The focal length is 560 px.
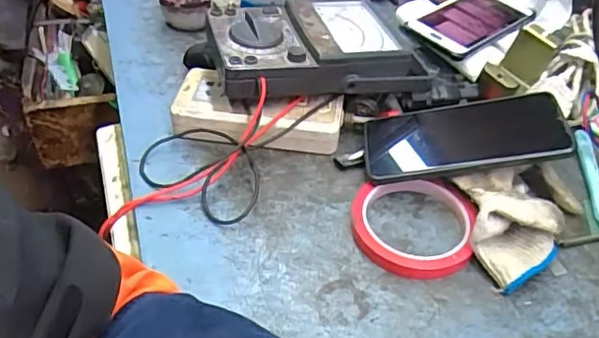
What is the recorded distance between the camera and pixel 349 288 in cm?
40.5

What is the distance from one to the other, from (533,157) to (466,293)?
11.9 cm

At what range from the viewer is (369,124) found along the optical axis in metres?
0.52

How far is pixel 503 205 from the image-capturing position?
403mm

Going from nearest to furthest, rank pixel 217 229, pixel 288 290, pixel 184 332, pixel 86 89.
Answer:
pixel 184 332
pixel 288 290
pixel 217 229
pixel 86 89

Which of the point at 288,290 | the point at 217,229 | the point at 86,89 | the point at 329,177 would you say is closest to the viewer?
the point at 288,290

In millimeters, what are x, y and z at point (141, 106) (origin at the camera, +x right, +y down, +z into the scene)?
(-153, -60, 550)

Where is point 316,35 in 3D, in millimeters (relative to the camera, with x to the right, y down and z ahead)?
(15, -117, 494)

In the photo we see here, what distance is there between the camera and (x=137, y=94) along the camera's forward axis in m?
0.56

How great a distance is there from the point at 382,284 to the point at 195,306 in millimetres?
155

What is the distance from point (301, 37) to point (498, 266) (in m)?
0.26

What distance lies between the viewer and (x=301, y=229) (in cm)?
44.4

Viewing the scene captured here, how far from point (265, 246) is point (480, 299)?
16.1cm

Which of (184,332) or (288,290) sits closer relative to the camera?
(184,332)

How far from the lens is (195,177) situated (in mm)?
465

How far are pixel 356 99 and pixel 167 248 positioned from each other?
0.695ft

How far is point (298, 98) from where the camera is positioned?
0.50 metres

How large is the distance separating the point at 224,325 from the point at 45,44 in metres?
0.65

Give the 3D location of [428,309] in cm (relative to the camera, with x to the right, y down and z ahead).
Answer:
(9.0, 9.8, 39.3)

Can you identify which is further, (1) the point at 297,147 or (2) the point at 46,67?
(2) the point at 46,67

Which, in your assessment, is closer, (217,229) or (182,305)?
(182,305)

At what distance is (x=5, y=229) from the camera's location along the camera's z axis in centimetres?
27.1

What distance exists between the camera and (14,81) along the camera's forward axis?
176.4 centimetres
